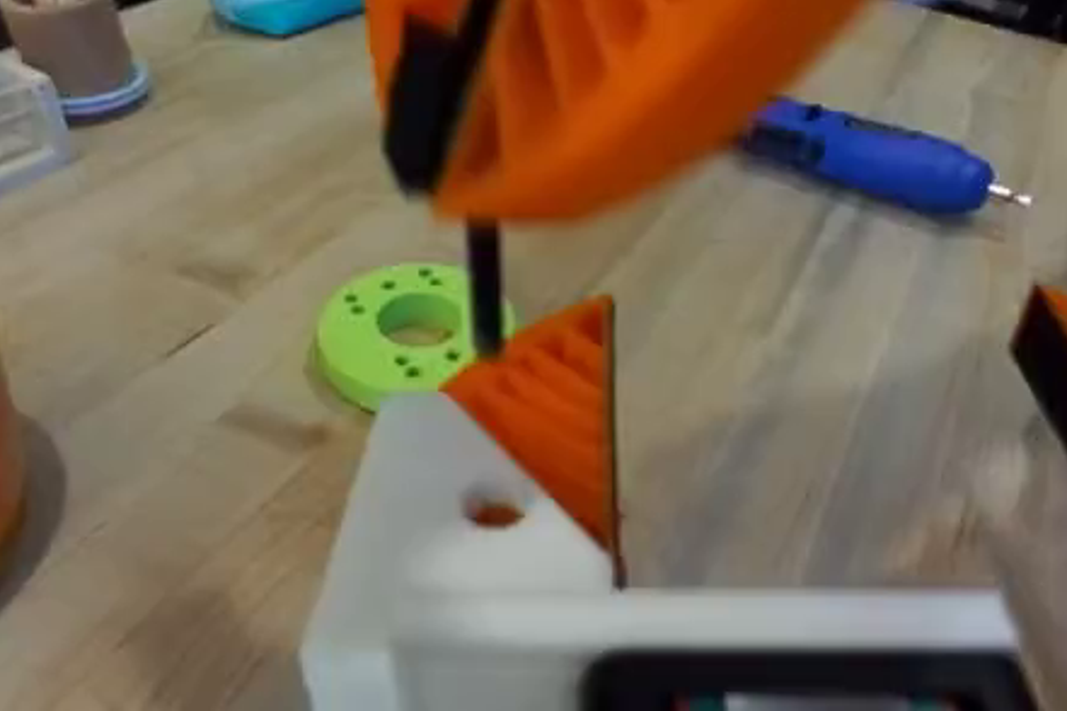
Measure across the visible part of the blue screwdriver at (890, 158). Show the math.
Physical size ≈ 4.3 cm
Endpoints: (878, 196), (900, 129)
Size in the image = √((900 - 878)² + (196 - 129)²) = 71 px
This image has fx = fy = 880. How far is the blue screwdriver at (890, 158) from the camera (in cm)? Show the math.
Depth = focal length · physical size / size in the image = 880 · 4.3 / 71 = 53.3 cm
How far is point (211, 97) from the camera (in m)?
0.573
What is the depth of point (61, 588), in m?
0.298
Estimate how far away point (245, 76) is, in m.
0.602
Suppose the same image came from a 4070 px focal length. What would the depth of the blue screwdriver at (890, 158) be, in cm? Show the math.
Depth = focal length · physical size / size in the image = 4070 · 4.3 / 71 = 246.5 cm
